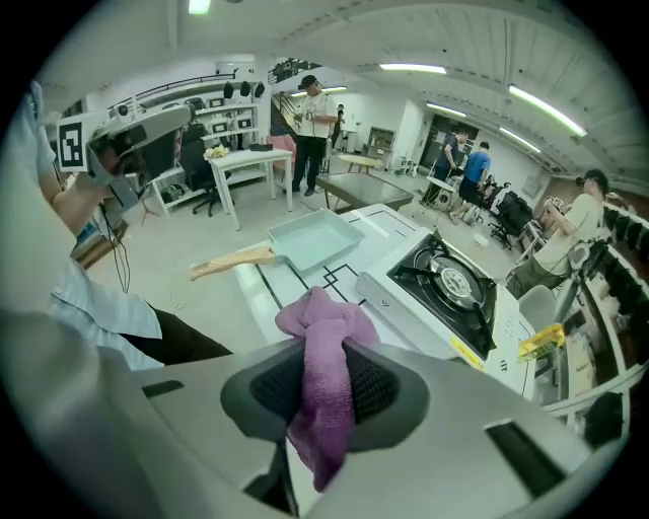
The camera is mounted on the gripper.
**Question:** For this image, determine the depth of the stove seen at <446, 280>. Report lengths in meters. No need to be exact. Just the number.
**Answer:** 0.25

**Question:** What's the distance from my viewpoint to the surface at <378, 189> in meters? No need to be exact. Just the number.
**Answer:** 1.17

**Question:** Compare the surface at <356, 211> with the surface at <236, 236>: which one is closer to the camera?
**Answer:** surface at <356, 211>

**Question:** For this image, determine the depth of the surface at <267, 306>. Report lengths in meters. No need to be exact. Just the number.
**Answer:** 0.28

**Question:** Need depth of the surface at <335, 161> from the camera. Report lengths in meters. No need to be exact. Just the number.
**Answer:** 4.29

**Question:** At what distance from the camera does the surface at <437, 306> appear in meters? No need to be exact. Just the number.
**Answer:** 0.21

**Question:** How far from the camera would you say the surface at <234, 246> is in meters? No need to be exact. Just the number.
**Answer:** 1.53

**Question:** how far between the surface at <236, 236> and the stove seen at <446, 280>
Report lengths in meters. No need to be exact. Just the number.
**Answer:** 1.93

